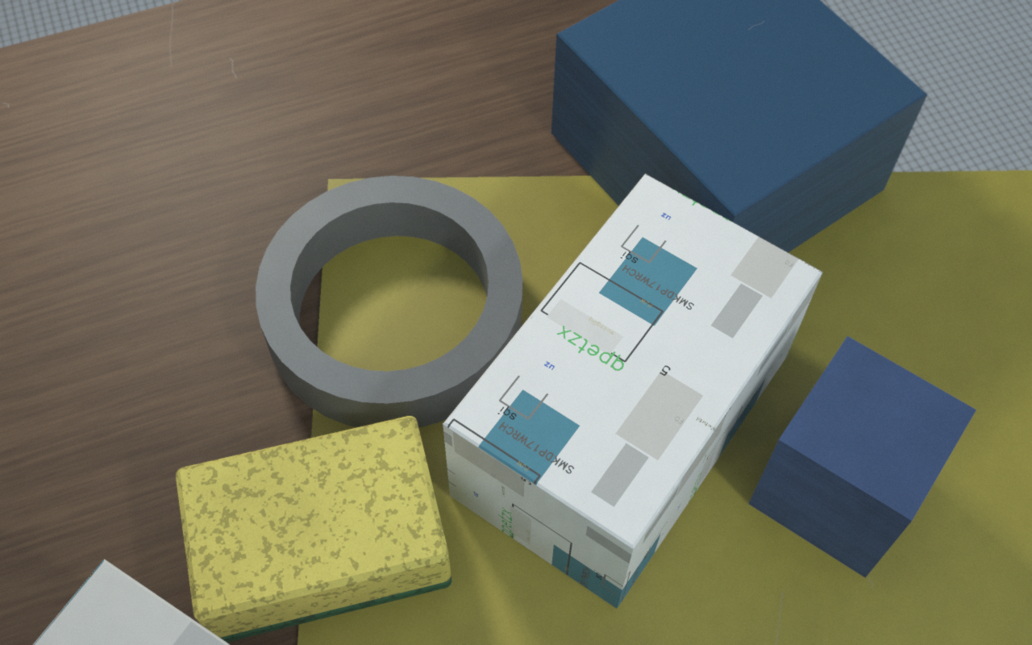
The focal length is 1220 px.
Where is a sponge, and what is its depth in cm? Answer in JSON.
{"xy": [311, 530], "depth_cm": 41.2}
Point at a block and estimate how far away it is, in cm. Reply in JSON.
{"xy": [860, 456], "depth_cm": 39.9}
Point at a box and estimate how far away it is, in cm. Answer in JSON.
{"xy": [626, 386], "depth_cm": 40.3}
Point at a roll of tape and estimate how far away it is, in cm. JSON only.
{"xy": [368, 221], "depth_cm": 49.7}
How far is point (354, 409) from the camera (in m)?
0.45
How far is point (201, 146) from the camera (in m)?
0.53
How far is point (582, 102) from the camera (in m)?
0.49
